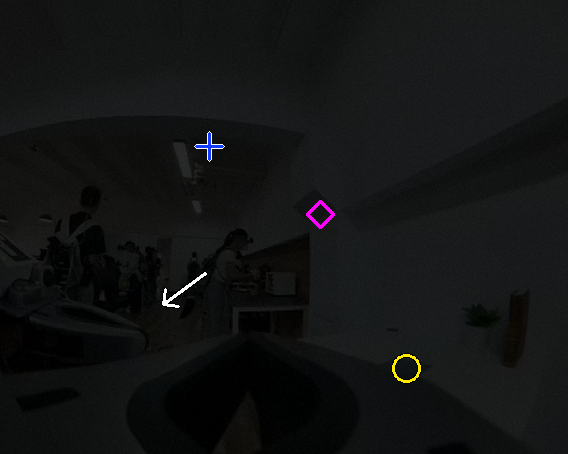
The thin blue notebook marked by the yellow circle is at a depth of 0.47 meters.
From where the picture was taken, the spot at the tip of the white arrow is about 4.01 meters away.
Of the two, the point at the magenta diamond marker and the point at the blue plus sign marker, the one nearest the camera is the point at the magenta diamond marker.
